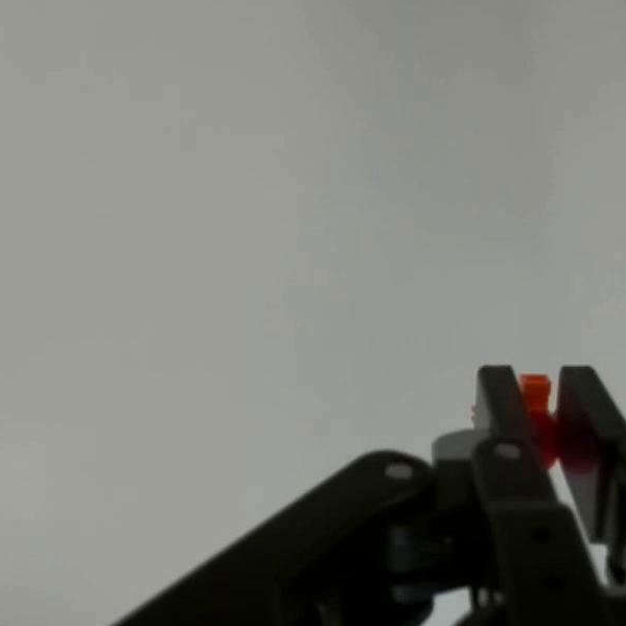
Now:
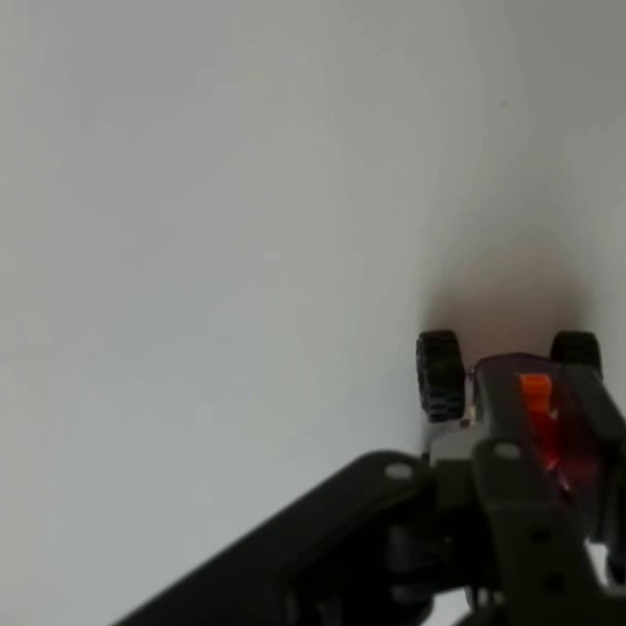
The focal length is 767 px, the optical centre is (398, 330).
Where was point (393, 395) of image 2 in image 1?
out of view
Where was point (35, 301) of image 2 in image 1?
hidden
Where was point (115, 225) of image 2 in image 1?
hidden
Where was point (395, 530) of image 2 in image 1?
on the gripper
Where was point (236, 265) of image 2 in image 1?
hidden
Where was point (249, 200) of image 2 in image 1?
hidden
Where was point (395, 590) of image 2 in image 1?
on the gripper
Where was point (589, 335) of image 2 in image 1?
out of view
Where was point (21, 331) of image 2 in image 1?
hidden
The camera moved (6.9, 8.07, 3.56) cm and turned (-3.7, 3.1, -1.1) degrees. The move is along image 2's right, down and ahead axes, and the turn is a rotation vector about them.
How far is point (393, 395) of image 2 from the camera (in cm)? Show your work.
In image 1: out of view, so can't triangulate
Depth ≈ 24.6 cm
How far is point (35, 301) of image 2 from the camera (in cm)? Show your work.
In image 1: hidden, so can't triangulate
Depth ≈ 24.0 cm
